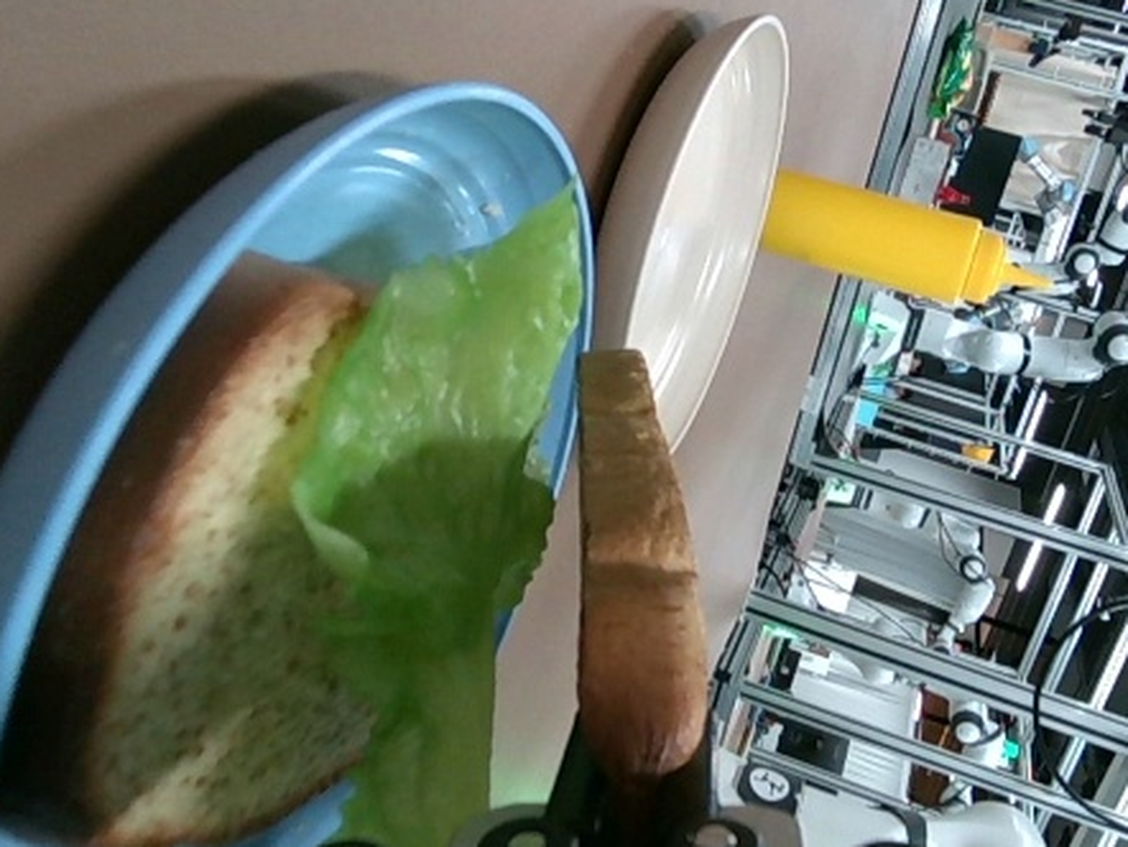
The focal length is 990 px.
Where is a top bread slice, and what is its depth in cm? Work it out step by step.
Position in the image: (636, 585)
Opposite edges: (580, 669), (705, 669)
Size in the image = 705 - 580 = 125 px
True size: about 1.7 cm
Depth = focal length * true size / size in the image = 990 * 1.7 / 125 = 13.5 cm
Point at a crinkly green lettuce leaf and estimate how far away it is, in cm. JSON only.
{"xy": [430, 506], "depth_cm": 18.6}
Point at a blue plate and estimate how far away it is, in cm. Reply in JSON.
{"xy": [31, 531], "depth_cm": 12.6}
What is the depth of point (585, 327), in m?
0.293
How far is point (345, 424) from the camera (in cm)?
17.6
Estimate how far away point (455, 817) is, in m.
0.175
